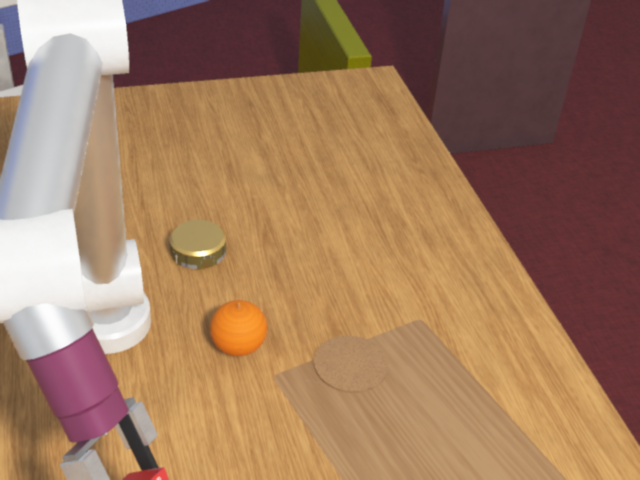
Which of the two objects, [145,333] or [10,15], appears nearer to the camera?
[145,333]

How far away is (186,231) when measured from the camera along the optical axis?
53.82 inches

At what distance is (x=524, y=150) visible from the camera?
3142 millimetres

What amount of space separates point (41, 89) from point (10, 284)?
19.2 centimetres

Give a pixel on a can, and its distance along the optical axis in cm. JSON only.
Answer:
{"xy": [197, 244], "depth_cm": 134.5}

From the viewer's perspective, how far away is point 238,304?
118.8 cm

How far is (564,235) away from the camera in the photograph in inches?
109.79

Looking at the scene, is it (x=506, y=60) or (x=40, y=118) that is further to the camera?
(x=506, y=60)

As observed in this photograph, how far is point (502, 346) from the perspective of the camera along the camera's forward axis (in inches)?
49.96

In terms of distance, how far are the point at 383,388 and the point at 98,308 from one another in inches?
15.29

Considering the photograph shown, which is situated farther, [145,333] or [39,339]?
[145,333]

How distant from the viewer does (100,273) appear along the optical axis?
1137 millimetres

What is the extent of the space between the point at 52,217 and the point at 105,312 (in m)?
0.464

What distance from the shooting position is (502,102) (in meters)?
3.009

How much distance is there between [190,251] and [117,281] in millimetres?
189

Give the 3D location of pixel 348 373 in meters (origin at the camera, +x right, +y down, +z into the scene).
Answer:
(0.038, 0.178, 1.207)

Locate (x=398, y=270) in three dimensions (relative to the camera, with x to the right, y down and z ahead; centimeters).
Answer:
(12.0, 4.7, 138.0)

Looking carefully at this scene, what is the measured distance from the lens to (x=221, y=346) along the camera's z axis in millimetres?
1194
